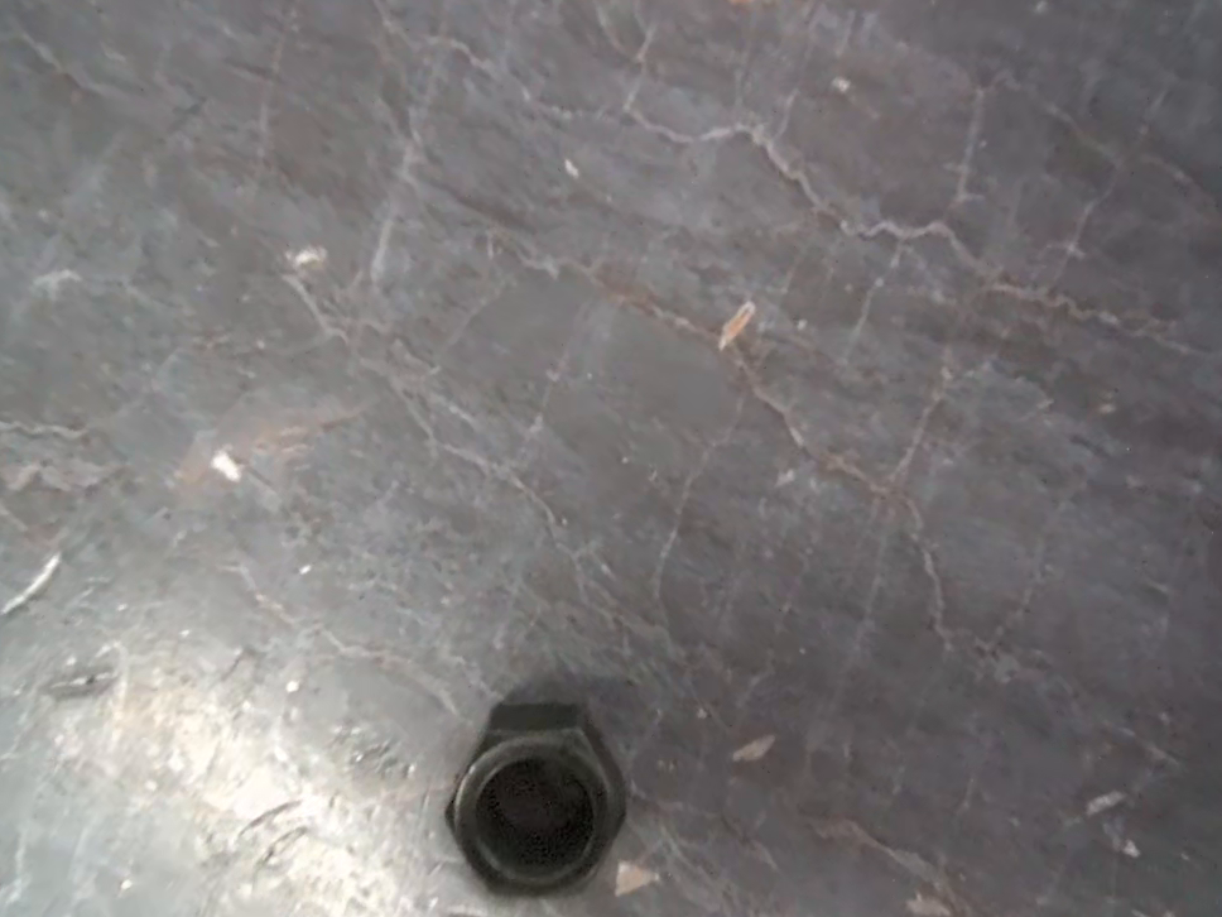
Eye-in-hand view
- How much jaw opening does the black nut require (mm)? Just the number.
= 20
- how far away is the black nut from the camera in this shot
In mm, please. Just the number.
= 112
